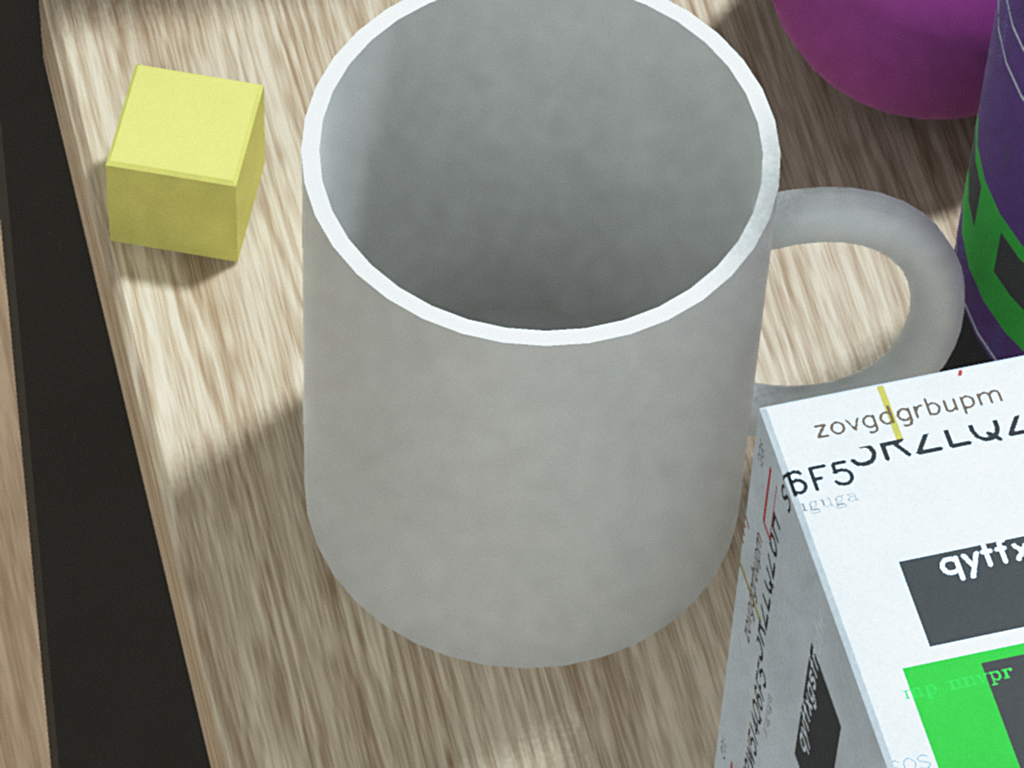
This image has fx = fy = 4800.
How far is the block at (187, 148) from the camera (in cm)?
94.9
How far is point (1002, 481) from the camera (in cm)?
68.3
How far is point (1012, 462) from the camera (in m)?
0.685
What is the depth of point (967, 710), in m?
0.661
